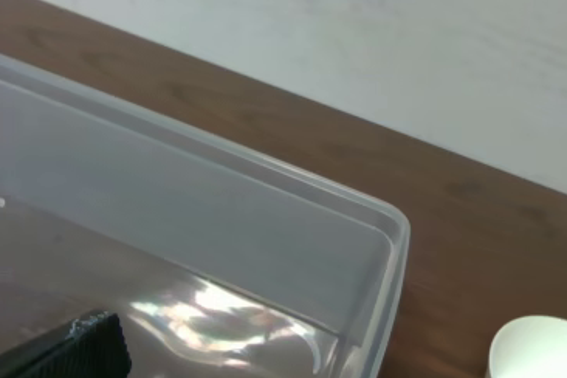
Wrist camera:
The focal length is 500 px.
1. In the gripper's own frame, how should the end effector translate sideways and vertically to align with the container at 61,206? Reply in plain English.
The gripper should go 8 inches left and 4 inches down.
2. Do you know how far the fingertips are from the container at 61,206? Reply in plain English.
About 13 inches straight-line.
